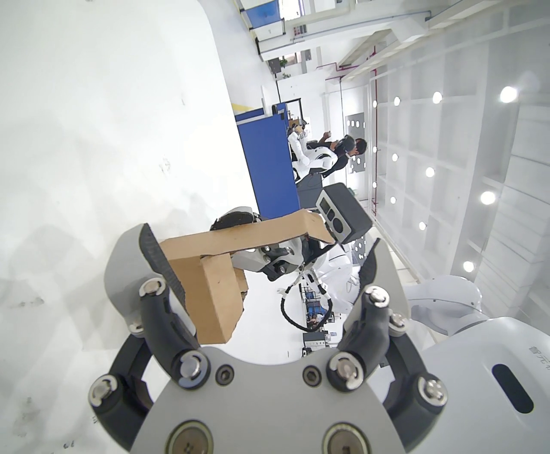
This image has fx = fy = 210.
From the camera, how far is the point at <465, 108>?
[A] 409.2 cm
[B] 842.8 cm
[A] 409.2 cm
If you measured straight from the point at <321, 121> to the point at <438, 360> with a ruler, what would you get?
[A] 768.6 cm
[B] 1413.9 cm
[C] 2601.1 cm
[A] 768.6 cm
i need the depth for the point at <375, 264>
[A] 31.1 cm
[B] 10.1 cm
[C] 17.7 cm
[B] 10.1 cm
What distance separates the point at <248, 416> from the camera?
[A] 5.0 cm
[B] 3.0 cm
[A] 5.0 cm
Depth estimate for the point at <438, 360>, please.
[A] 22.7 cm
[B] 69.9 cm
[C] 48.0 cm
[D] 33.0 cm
[D] 33.0 cm
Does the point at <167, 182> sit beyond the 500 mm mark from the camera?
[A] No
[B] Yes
[A] No
